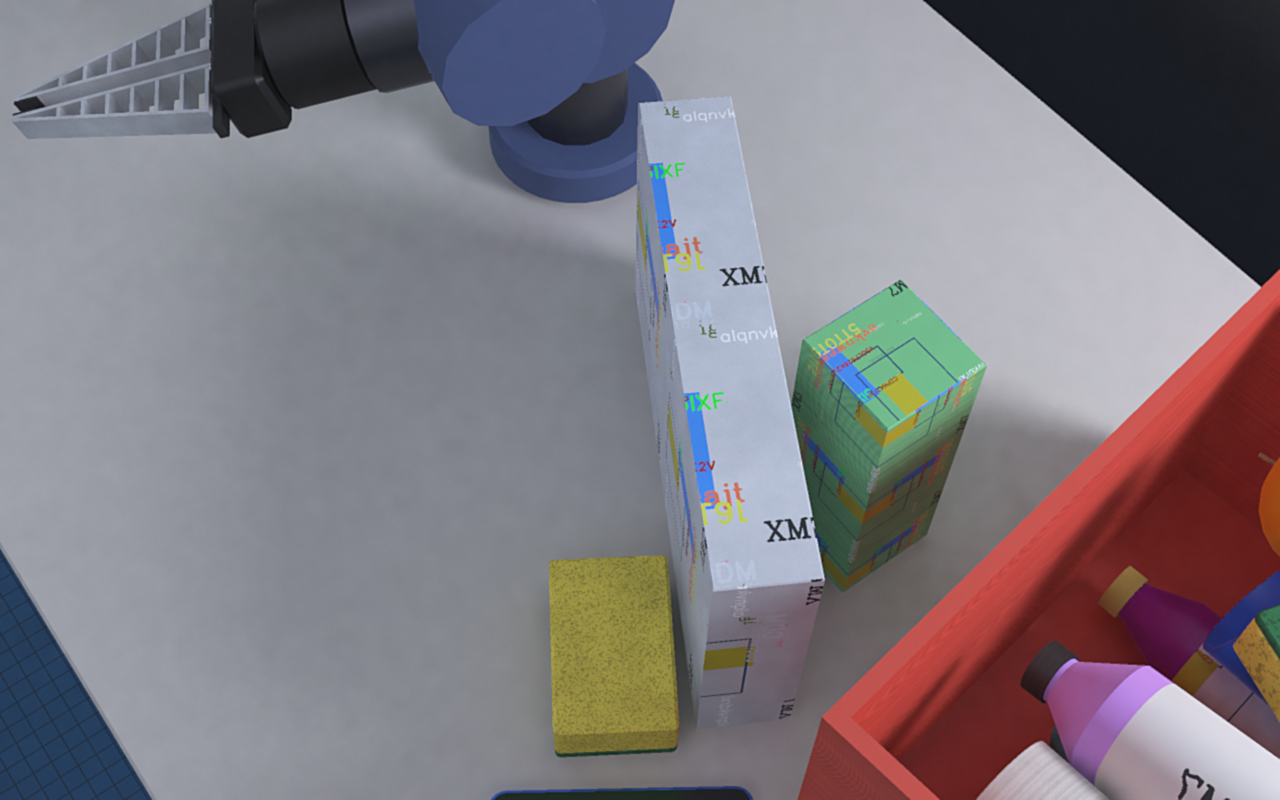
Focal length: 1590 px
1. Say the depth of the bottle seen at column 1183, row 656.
0.91 m
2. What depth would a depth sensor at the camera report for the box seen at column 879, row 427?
0.82 m
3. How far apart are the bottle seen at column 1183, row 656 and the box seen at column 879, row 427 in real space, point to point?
0.25 m
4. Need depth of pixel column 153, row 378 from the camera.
1.06 m
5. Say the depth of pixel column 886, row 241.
1.13 m
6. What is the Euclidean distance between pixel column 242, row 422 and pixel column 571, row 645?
0.28 m
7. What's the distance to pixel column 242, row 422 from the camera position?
1.04 m
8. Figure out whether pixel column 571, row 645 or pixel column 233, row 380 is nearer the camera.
Pixel column 571, row 645
